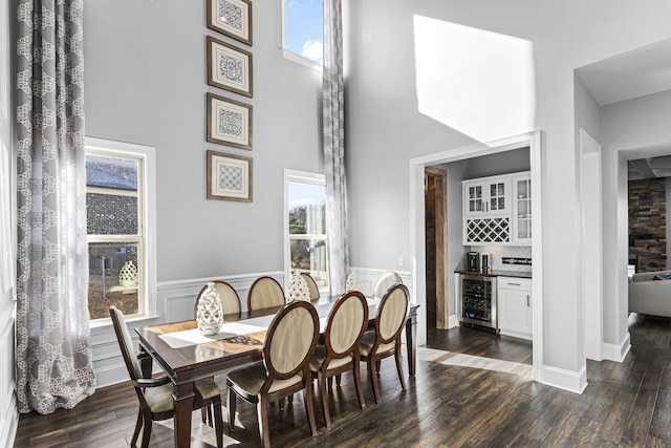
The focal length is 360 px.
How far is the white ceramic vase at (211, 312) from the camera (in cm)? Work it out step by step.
Edges: (208, 282), (211, 335)
Physical size ≈ 36.4 cm
Apparent size = √((211 − 208)² + (335 − 282)²) = 53 px
Distance = focal length × physical size / apparent size = 360 × 36.4 / 53 = 247.2 cm
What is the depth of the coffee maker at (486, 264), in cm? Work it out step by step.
Edges: (486, 252), (486, 274)
Physical size ≈ 30.8 cm
Apparent size = 274 − 252 = 22 px
Distance = focal length × physical size / apparent size = 360 × 30.8 / 22 = 504.0 cm
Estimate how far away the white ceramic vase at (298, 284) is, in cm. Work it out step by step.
Edges: (297, 270), (297, 301)
Physical size ≈ 25.1 cm
Apparent size = 301 − 270 = 31 px
Distance = focal length × physical size / apparent size = 360 × 25.1 / 31 = 291.5 cm
